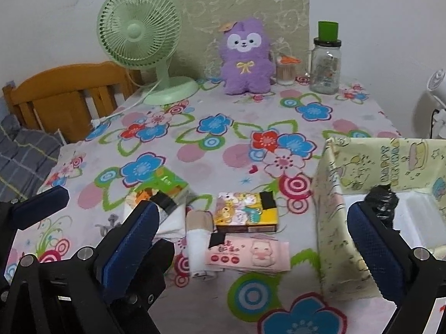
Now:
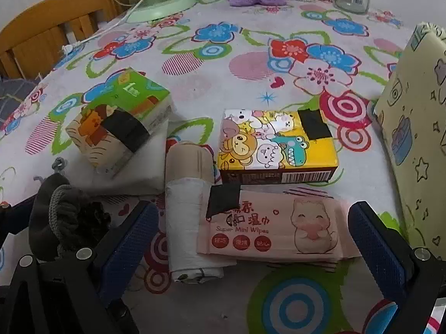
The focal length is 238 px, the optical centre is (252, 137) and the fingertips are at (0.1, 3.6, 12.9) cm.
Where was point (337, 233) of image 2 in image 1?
[276, 257]
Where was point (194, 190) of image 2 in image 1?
[202, 235]
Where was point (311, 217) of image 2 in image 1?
[261, 249]
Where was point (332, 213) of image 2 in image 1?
[274, 247]
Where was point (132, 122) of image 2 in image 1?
[168, 199]
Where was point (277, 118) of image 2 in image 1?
[247, 197]
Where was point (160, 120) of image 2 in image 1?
[182, 197]
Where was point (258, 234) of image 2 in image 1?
[233, 256]
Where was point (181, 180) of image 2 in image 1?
[195, 230]
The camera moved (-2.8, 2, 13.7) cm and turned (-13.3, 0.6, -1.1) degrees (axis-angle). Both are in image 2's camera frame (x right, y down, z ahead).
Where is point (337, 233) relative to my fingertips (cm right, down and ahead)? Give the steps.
Same point in image 1: (276, 257)
Lens distortion: too large to triangulate
Depth by eye ≈ 12.2 cm
Right of the camera ≈ 4.9 cm
Down from the camera ≈ 5.5 cm
Offset = (right, down, depth) - fingertips = (4.9, 5.5, 12.2) - (0.1, 3.6, 12.9) = (4.8, 1.9, -0.7) cm
Between the fingers? maybe
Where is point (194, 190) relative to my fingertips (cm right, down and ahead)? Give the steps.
Same point in image 1: (202, 235)
Lens distortion: too large to triangulate
Depth by eye ≈ 13.6 cm
Right of the camera ≈ -3.5 cm
Down from the camera ≈ 3.2 cm
Offset = (right, down, depth) - fingertips = (-3.5, 3.2, 13.6) - (0.1, 3.6, 12.9) = (-3.6, -0.4, 0.7) cm
Between the fingers? maybe
